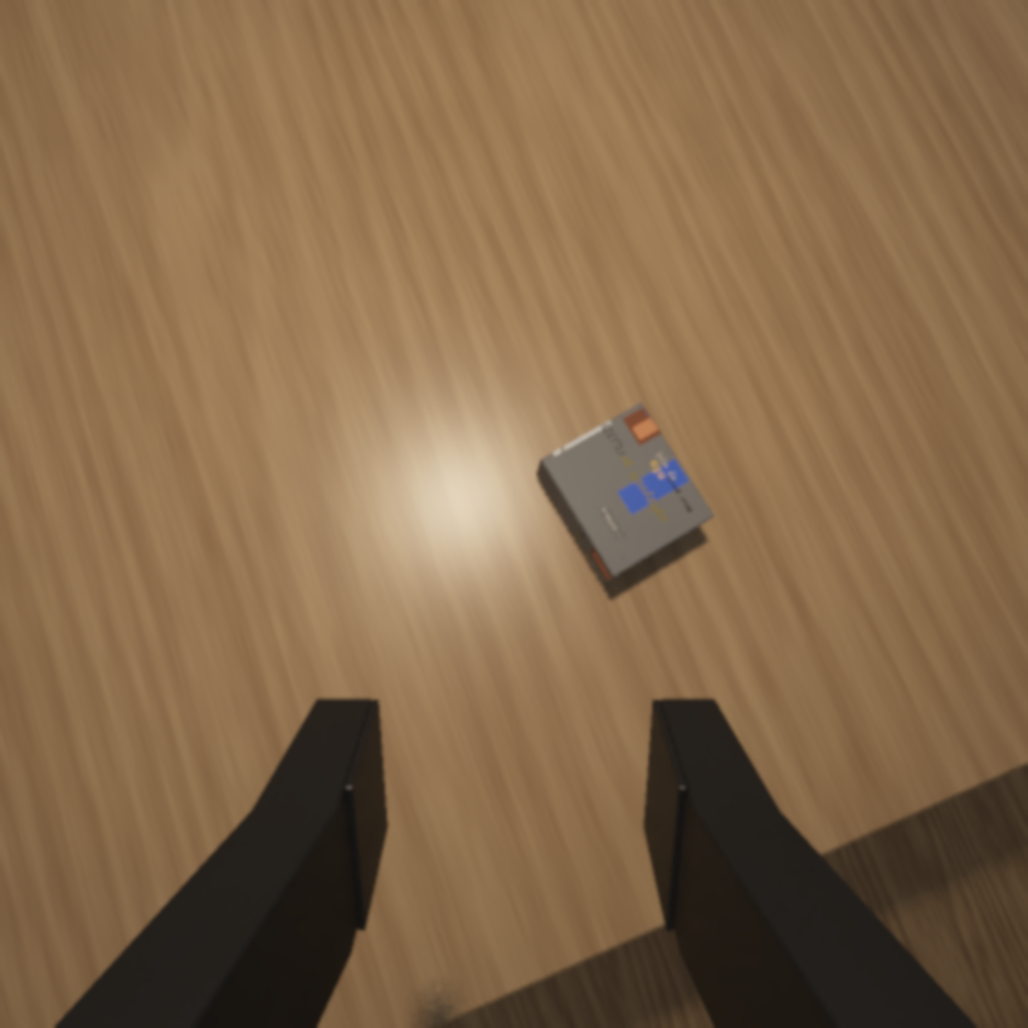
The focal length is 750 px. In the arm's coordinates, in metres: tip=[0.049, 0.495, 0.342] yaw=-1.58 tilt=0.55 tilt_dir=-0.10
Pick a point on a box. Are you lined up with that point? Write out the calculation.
Box: at (623, 492)
Going straight down, the gripper lands at: (487, 697)
Gap right in the image ~ 0.064 m
Gap up in the image ~ 0.097 m
Image right, in the arm's axes = (cos(yaw), sin(yaw)) = (cos(-1.58), sin(-1.58)) = (-0.009, -1.000)
Image up, in the arm's axes = (-sin(yaw), cos(yaw)) = (1.000, -0.009)
Move = gap right * image right + gap up * image up = 0.064 * (-0.009, -1.000) + 0.097 * (1.000, -0.009) = (0.096, -0.065) m
Goal = tip + move = (0.049, 0.495) + (0.096, -0.065) = (0.145, 0.430) m
Distance to move = sqrt(0.096**2 + (-0.065)**2) = 0.116 m
Lined up (within 0.02 m)? 0.116 >= 0.02, so no
